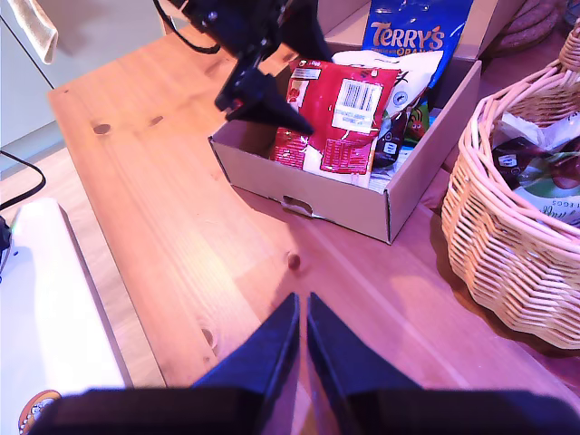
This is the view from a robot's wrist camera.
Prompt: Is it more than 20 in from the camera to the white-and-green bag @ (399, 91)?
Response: no

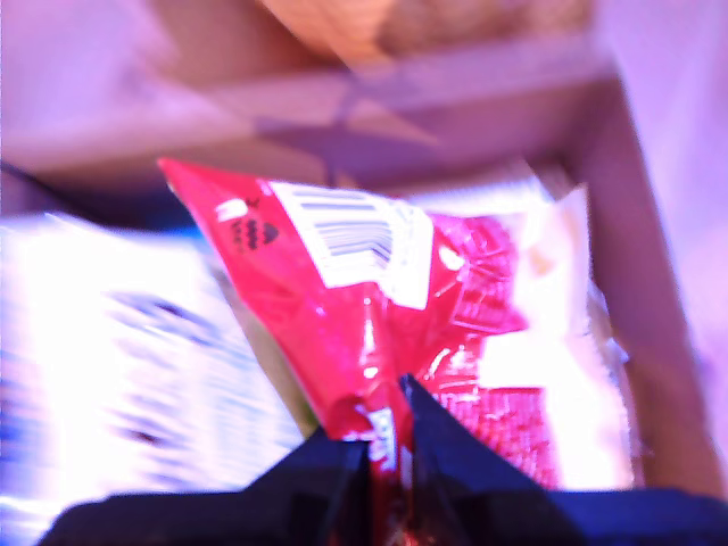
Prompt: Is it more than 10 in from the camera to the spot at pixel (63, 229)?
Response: no

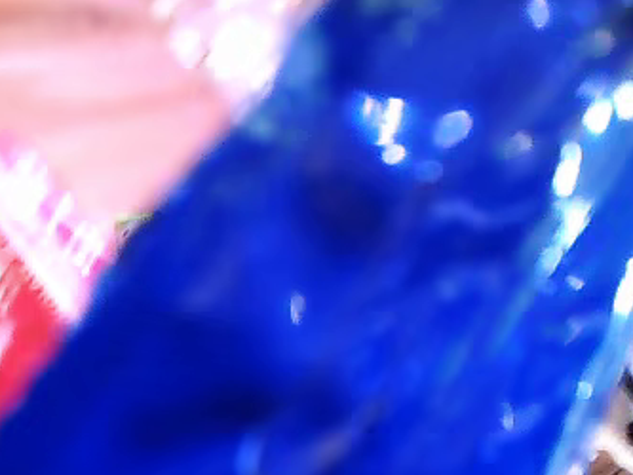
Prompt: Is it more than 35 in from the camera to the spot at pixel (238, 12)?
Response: no

